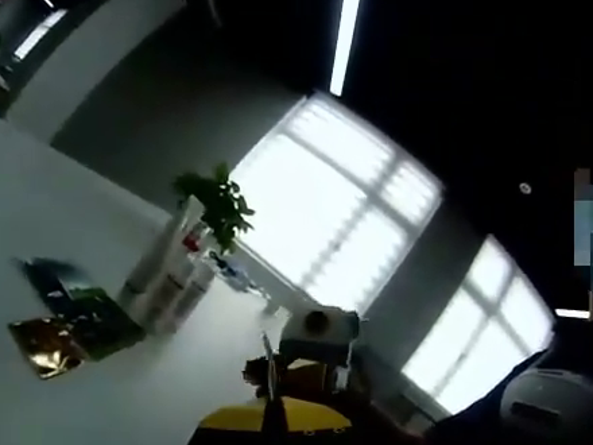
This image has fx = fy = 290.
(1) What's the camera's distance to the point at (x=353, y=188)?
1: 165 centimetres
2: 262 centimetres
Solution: 2
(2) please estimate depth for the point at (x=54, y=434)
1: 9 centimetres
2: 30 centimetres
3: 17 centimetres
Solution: 1
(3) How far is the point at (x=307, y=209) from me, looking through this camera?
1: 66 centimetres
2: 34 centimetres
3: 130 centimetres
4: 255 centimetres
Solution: 4
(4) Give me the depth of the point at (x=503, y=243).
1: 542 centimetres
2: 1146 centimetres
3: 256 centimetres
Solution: 3
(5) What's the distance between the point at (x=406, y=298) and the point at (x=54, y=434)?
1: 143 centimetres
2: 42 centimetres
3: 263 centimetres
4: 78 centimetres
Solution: 3
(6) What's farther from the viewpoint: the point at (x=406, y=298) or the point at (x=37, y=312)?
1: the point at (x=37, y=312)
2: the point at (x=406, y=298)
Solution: 2
